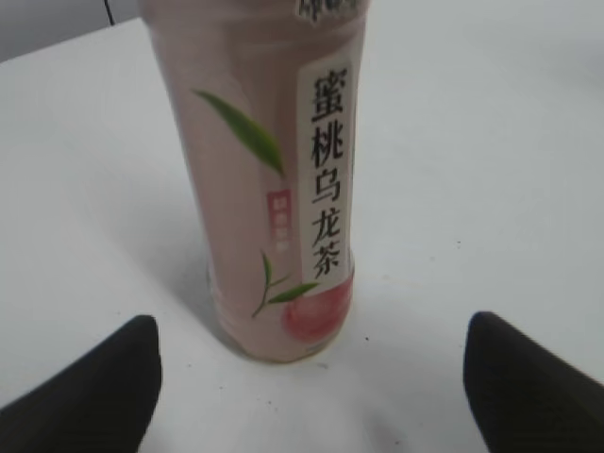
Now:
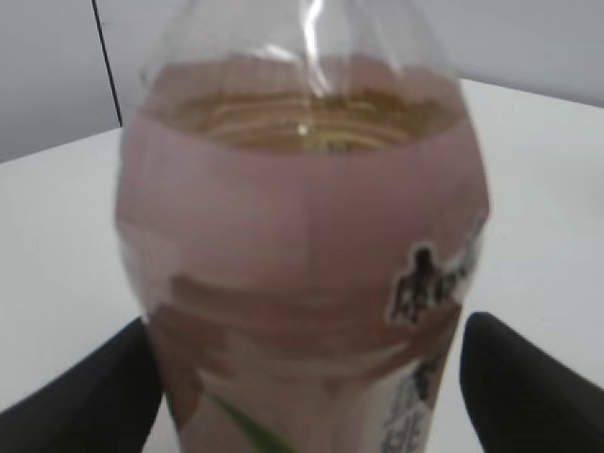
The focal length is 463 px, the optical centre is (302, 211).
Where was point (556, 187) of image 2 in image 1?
[518, 61]
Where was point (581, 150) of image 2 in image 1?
[548, 30]
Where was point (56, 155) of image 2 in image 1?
[57, 47]
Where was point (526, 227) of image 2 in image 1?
[484, 94]
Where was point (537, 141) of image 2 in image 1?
[508, 23]
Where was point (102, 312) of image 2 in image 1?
[118, 166]
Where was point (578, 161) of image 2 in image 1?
[543, 39]
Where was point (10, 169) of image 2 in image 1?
[17, 60]
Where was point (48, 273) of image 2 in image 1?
[67, 139]
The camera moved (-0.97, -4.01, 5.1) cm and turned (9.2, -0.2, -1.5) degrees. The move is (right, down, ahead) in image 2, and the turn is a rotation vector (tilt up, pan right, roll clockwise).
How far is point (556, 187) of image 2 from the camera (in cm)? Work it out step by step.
Same point in image 1: (518, 61)
Lens distortion: small
With the camera's turn undone = (518, 61) rotated by (-9.2, 0.2, 1.5) degrees = (515, 145)
Disparity in y = 145 - 187 = -42 px
Pixels from centre = 145 - 211 = -66 px
Depth = (focal length · move down - pixels from centre · move ahead) / disparity = (463 · (-4.01) - (-66) · 5.1) / (-42) = (-1856.63 - (-336.6)) / (-42) = -1520.03 / (-42) = 36.2 cm
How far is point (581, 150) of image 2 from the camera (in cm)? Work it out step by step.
Same point in image 1: (548, 30)
Lens distortion: small
With the camera's turn undone = (548, 30) rotated by (-9.2, 0.2, 1.5) degrees = (542, 117)
Disparity in x = 542 - 581 = -39 px
Pixels from centre = 542 - 302 = 240 px
Depth = (focal length · move right - pixels from centre · move ahead) / disparity = (463 · (-0.97) - 240 · 5.1) / (-39) = (-449.11 - 1224) / (-39) = -1673.11 / (-39) = 42.9 cm
